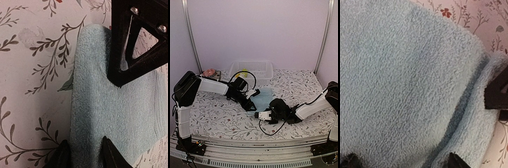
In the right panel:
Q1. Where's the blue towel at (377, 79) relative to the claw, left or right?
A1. Left, judging by the image.

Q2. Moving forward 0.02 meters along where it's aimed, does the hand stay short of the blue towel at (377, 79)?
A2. yes

